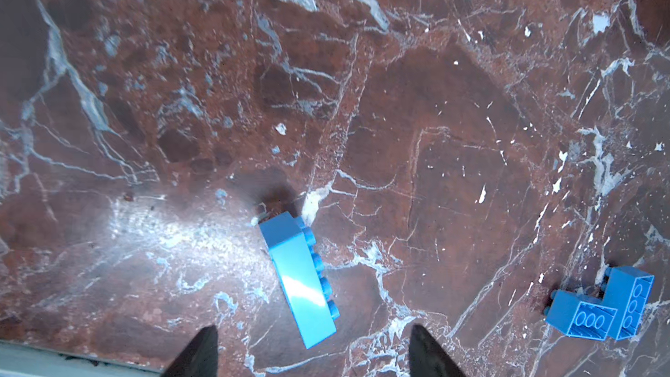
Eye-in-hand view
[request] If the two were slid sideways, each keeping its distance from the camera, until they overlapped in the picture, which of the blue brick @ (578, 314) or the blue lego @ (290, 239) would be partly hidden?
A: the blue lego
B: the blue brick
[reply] B: the blue brick
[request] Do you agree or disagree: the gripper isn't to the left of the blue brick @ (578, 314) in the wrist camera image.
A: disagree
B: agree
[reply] A: disagree
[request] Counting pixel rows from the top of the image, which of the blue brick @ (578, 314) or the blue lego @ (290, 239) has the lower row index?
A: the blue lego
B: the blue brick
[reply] A: the blue lego
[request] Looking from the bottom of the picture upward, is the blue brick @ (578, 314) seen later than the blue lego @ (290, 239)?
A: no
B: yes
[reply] A: no
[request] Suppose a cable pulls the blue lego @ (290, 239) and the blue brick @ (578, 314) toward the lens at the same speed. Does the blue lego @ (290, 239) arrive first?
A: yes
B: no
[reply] A: yes
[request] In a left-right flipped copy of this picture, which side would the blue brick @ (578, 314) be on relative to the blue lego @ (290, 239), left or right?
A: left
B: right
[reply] A: left
